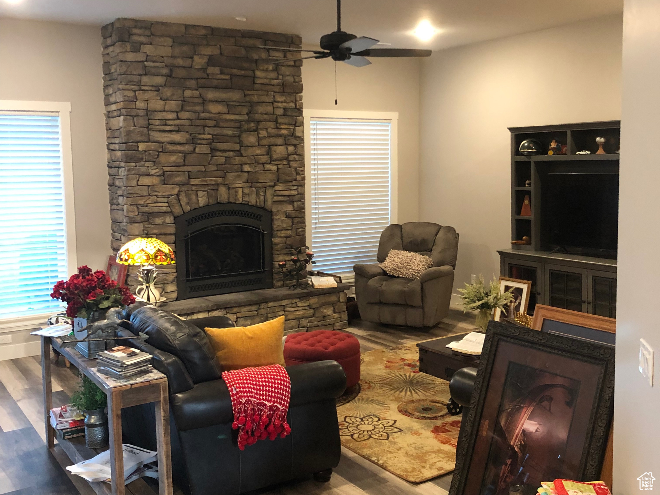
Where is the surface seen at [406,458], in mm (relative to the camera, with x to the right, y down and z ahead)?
(458, 1267, 3863)

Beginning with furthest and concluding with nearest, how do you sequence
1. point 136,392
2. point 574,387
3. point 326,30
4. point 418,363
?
1. point 326,30
2. point 418,363
3. point 136,392
4. point 574,387

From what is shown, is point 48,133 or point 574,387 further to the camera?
point 48,133

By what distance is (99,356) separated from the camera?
3.28m

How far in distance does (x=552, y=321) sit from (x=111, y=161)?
442cm

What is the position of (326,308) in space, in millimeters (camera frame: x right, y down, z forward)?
(-34, 651, 6852)

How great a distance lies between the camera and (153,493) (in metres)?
3.50

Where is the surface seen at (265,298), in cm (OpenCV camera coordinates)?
(-65, 51, 646)

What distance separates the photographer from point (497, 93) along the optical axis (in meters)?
7.32

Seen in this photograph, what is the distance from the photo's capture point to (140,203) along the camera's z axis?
238 inches

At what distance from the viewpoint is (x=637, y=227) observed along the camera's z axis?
6.04 feet

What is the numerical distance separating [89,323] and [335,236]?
4.49 meters

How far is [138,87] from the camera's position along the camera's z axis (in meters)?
5.93

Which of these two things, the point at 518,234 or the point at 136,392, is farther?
the point at 518,234

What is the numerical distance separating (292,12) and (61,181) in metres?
2.72

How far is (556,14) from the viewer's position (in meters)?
6.07

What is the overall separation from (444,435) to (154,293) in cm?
262

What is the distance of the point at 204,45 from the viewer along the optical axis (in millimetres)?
6219

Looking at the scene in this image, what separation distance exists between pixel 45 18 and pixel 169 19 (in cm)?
110

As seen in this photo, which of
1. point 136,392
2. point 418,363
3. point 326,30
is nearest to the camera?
point 136,392

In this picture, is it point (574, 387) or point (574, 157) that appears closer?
point (574, 387)

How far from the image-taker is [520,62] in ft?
23.1

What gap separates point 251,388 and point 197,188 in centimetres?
343
